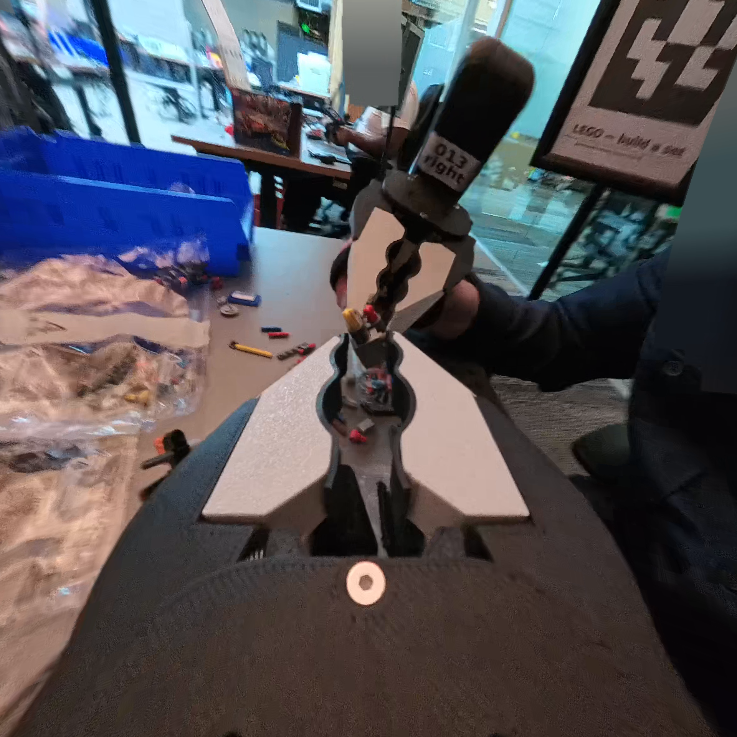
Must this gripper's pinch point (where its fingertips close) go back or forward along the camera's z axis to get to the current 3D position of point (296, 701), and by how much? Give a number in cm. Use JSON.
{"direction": "back", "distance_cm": 11.3}

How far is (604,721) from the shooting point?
37 mm

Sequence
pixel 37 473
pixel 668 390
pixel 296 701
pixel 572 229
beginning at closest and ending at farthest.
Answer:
pixel 296 701 < pixel 37 473 < pixel 668 390 < pixel 572 229

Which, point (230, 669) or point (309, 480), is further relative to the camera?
point (309, 480)

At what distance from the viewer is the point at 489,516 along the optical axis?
6.3 centimetres

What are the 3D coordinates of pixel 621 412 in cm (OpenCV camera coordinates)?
(125.7, 22.0, 153.5)

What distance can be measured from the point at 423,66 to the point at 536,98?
1.574 metres

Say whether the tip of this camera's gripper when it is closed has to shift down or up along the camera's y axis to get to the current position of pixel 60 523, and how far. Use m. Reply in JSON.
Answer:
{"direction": "down", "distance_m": 0.108}

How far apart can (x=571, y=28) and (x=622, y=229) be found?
1749 mm

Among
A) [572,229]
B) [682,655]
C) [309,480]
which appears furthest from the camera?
[572,229]

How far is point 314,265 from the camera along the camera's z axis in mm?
510

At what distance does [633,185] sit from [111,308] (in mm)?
754

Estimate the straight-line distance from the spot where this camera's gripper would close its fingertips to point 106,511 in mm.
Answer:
200

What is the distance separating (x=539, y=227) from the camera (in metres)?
3.935

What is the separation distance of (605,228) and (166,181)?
3690 millimetres

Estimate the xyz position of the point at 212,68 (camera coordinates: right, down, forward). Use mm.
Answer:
(-2155, -4143, 4271)

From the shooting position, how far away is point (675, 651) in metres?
0.241

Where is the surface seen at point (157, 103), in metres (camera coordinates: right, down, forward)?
(-2.873, -3.599, 4.204)

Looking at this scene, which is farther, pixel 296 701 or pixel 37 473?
pixel 37 473

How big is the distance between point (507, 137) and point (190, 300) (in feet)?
16.189

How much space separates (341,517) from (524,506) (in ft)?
0.576

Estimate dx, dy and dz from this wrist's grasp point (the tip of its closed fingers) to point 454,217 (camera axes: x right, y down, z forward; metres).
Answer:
(0.063, -0.096, 0.077)

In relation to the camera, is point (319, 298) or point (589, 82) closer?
point (319, 298)

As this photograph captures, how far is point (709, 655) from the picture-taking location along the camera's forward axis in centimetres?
22.1

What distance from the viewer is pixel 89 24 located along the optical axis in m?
2.502

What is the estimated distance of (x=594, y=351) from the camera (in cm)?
36.8

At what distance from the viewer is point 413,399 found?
0.094 m
